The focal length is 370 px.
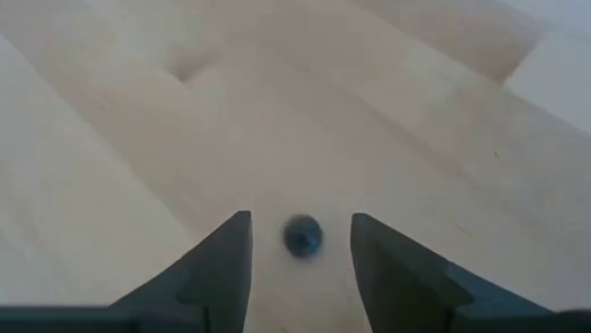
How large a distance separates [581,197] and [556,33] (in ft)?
0.296

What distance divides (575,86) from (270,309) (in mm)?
173

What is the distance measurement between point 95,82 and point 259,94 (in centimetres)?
9.8

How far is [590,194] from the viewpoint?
0.510 ft

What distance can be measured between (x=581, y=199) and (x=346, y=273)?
0.100 m

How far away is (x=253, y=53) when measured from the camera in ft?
0.666

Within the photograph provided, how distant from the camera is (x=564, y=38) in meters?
0.192

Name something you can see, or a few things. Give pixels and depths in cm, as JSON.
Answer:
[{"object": "small dark berry", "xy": [304, 236], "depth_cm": 15.1}]

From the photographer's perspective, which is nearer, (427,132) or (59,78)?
(427,132)

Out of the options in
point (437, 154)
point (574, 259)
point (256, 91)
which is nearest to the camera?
point (574, 259)

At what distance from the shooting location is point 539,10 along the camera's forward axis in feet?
0.658

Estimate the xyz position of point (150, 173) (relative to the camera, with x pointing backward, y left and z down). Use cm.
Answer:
(-17.5, 7.1, 0.4)

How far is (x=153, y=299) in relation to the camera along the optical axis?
0.055m

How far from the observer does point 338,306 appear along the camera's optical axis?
143mm

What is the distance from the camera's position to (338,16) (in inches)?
8.27

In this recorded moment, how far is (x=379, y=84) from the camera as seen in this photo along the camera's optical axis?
0.615 ft

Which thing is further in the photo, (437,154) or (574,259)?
(437,154)

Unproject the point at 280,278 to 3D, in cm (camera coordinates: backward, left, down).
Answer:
(-14.8, 0.6, 4.5)
